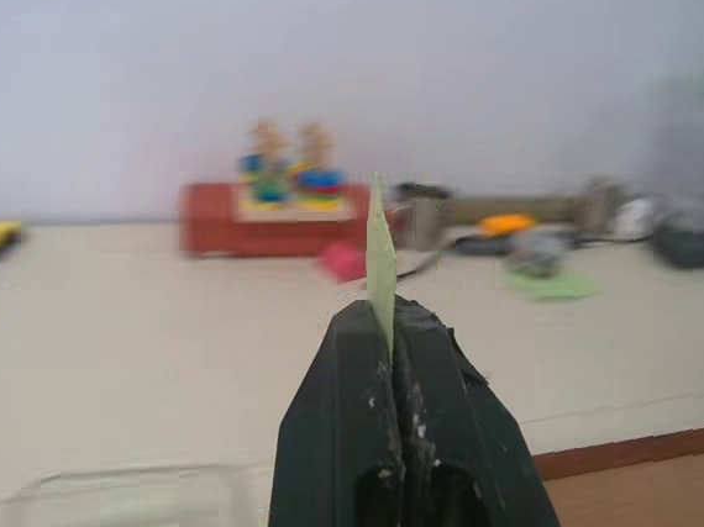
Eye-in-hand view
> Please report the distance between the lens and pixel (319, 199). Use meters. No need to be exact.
about 0.59 meters
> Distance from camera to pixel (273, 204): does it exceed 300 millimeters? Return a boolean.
true
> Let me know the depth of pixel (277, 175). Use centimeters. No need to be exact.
about 58 centimeters
